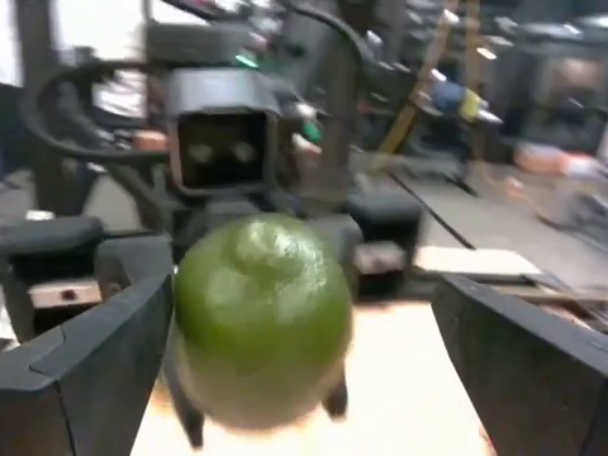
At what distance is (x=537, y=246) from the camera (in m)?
3.170

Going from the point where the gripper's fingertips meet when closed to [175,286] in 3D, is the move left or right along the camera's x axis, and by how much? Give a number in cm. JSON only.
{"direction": "left", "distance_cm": 3.6}

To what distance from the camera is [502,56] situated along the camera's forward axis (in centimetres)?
441.4

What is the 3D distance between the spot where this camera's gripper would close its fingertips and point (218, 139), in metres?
0.097

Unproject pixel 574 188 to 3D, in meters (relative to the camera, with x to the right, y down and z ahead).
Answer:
(2.798, -0.414, 4.457)

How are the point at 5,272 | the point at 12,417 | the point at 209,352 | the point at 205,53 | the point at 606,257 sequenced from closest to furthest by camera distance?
1. the point at 12,417
2. the point at 209,352
3. the point at 5,272
4. the point at 205,53
5. the point at 606,257

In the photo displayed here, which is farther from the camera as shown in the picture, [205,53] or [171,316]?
[205,53]

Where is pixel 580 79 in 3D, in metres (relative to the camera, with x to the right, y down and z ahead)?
(2.853, -1.539, 4.433)

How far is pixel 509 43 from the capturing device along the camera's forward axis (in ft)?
14.382

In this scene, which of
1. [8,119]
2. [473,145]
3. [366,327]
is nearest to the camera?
[366,327]

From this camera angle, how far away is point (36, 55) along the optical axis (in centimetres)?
43.4

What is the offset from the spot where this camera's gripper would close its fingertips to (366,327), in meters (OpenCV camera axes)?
(0.076, 0.108, 0.423)

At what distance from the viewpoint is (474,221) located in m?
3.550

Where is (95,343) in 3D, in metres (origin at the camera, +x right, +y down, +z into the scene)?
(-0.035, 0.019, 0.067)

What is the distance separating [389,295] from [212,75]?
140 mm

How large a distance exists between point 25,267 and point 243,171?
0.101 meters

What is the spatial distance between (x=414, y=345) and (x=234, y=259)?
45.6 cm

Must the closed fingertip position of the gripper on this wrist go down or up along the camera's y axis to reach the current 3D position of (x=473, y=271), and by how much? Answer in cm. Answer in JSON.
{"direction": "down", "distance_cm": 5.4}

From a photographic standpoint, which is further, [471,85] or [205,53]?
[471,85]

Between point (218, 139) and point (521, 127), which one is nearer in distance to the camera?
point (218, 139)

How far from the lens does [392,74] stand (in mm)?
4141

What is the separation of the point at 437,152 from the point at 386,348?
4.337 meters

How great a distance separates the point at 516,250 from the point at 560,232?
2.485ft

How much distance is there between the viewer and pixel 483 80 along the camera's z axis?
14.657 ft

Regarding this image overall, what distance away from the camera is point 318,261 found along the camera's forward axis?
102 mm

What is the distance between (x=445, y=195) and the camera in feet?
13.659

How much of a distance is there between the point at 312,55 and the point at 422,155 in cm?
439.8
